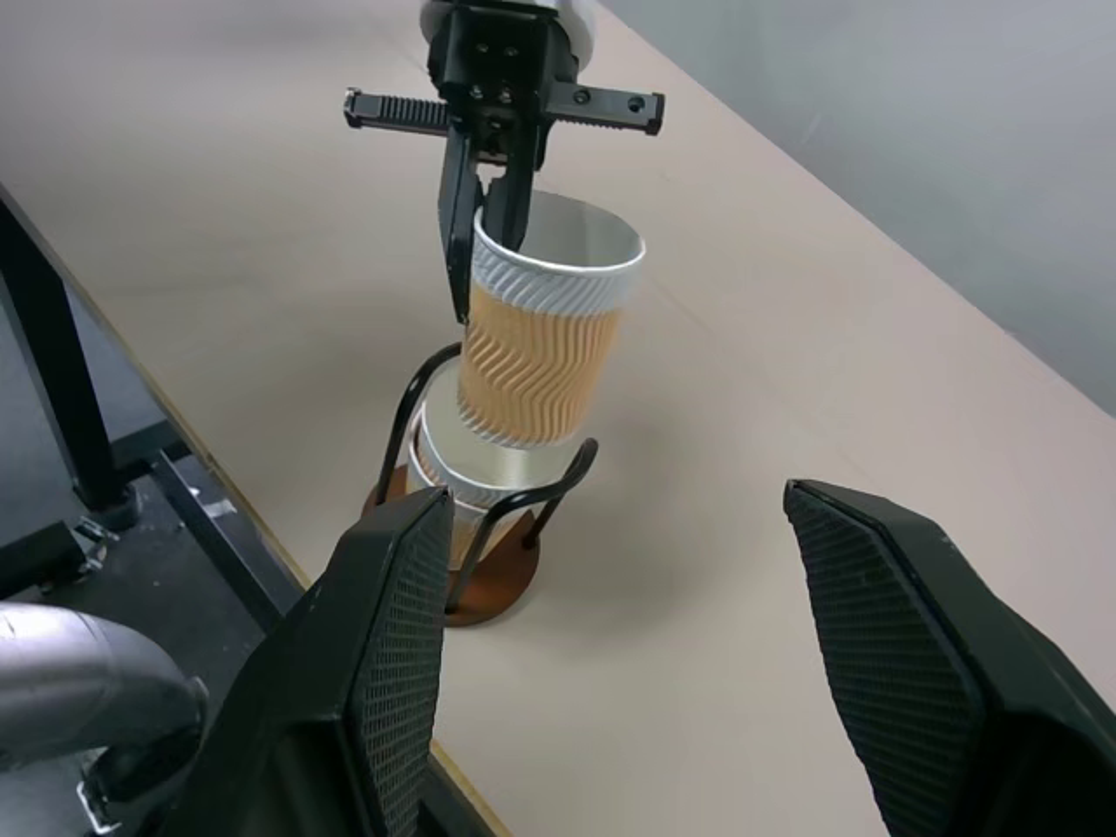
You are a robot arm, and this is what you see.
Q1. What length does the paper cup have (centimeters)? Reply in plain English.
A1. My estimate is 10.1 cm.

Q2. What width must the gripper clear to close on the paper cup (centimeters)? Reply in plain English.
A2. Around 5.6 cm across.

